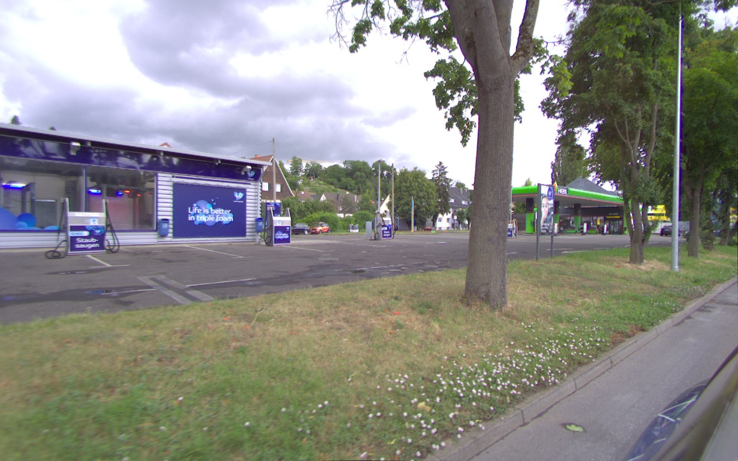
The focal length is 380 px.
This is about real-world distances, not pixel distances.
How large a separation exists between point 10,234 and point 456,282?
15.1 m

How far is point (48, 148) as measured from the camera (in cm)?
1364

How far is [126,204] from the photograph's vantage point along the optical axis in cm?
1928

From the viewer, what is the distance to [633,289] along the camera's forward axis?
25.1 feet

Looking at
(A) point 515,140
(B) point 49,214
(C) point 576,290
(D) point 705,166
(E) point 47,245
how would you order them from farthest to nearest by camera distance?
(B) point 49,214 > (D) point 705,166 > (E) point 47,245 > (C) point 576,290 > (A) point 515,140

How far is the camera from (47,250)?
13584 millimetres

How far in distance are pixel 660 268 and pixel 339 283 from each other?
943cm

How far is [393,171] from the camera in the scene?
159ft

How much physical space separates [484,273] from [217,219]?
50.6 feet

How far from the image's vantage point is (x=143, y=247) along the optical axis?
15.9 metres

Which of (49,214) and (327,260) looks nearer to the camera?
(327,260)

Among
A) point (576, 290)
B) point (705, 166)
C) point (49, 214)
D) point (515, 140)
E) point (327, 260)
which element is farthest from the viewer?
point (49, 214)

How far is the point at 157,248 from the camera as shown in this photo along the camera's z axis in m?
15.6

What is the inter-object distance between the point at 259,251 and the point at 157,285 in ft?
25.9

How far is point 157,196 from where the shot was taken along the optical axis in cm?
1630

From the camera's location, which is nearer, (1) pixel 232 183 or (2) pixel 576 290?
(2) pixel 576 290

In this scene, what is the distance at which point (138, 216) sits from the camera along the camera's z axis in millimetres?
19613

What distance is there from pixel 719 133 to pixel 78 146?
23.3 m

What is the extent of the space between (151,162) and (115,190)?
9.75ft

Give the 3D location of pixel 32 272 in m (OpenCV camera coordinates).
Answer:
(-8.12, 1.08, 9.32)

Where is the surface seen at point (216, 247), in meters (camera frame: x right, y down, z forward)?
(-6.48, 0.90, 16.73)

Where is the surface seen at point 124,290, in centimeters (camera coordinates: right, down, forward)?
(-454, 117, 724)
